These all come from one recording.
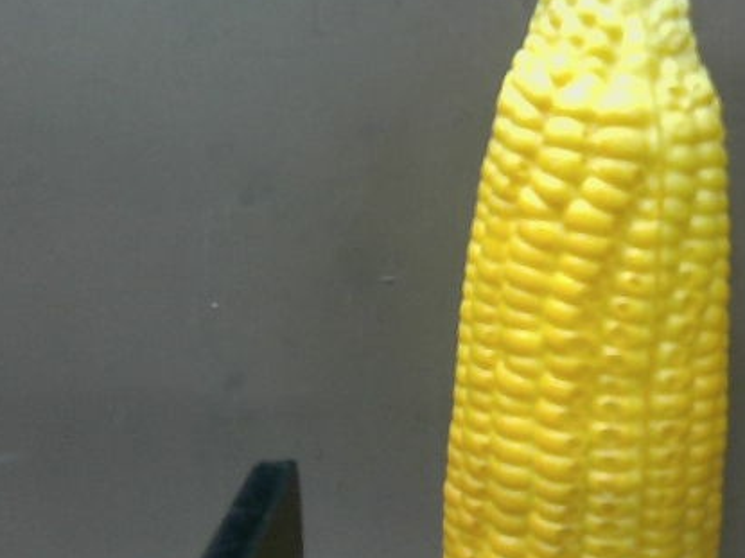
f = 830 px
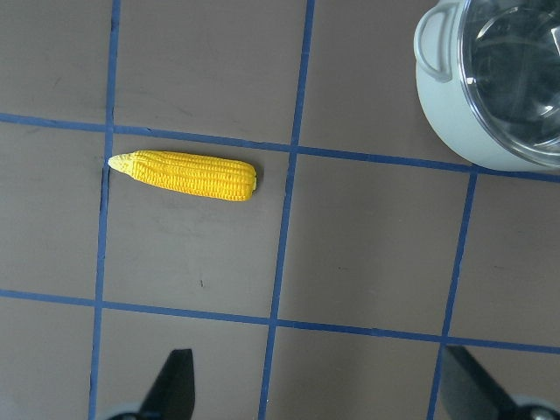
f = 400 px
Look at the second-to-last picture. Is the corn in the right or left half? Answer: right
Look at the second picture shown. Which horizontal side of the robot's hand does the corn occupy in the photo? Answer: left
